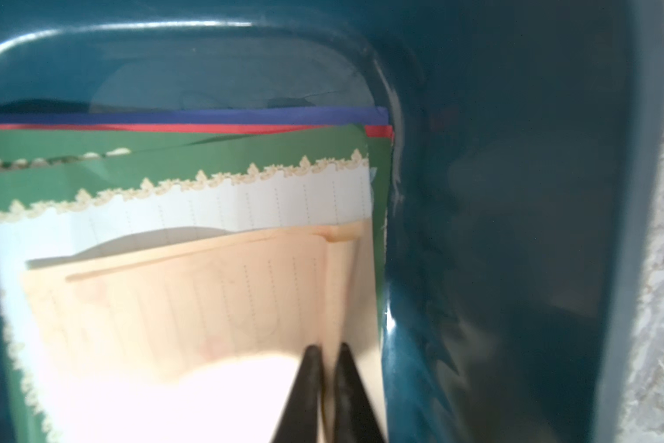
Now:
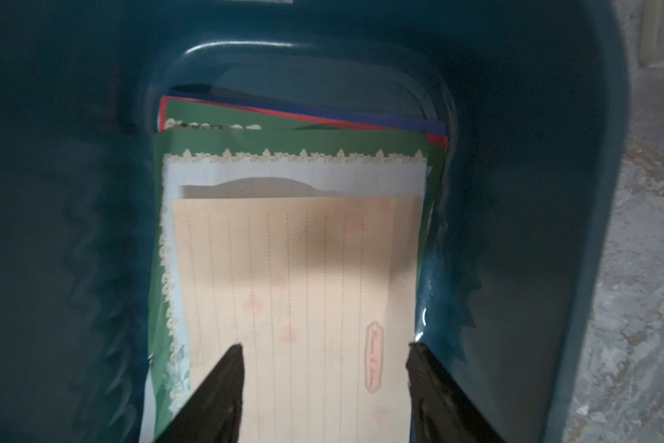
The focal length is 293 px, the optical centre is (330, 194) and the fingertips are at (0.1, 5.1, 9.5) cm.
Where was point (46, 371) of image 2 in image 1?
out of view
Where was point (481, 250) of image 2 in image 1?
[449, 268]
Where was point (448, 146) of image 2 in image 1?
[393, 137]
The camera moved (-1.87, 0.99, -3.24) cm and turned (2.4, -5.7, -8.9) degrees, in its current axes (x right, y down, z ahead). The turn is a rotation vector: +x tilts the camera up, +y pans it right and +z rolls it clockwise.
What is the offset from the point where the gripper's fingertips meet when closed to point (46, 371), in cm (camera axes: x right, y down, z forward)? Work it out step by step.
Match in image 1: out of view, so can't triangulate
Estimated depth ≈ 9.8 cm
Right of the camera ≈ -9.5 cm
Down from the camera ≈ 5.6 cm
Offset = (right, down, depth) - fingertips = (-9.5, 5.6, 9.8) - (0.1, 5.1, 9.5) = (-9.6, 0.5, 0.3) cm
Between the fingers? no
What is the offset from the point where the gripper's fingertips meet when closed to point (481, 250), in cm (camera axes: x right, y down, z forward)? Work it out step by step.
Match in image 1: (449, 268)
Lens distortion: small
Without the rotation = (449, 268) rotated by (-2.4, 5.7, 8.9) degrees = (471, 306)
Parallax in y = 306 - 250 = 56 px
Pixels from centre = 306 - 194 = 112 px
Depth = (focal length · move down - pixels from centre · move ahead) / parallax = (293 · 0.99 - 112 · (-3.24)) / 56 = (290.07 - (-362.88)) / 56 = 652.95 / 56 = 11.7 cm
Right of the camera ≈ 6.1 cm
Down from the camera ≈ 2.1 cm
Offset = (right, down, depth) - fingertips = (6.1, 2.1, 11.7) - (0.1, 5.1, 9.5) = (6.0, -3.0, 2.2) cm
Between the fingers? no
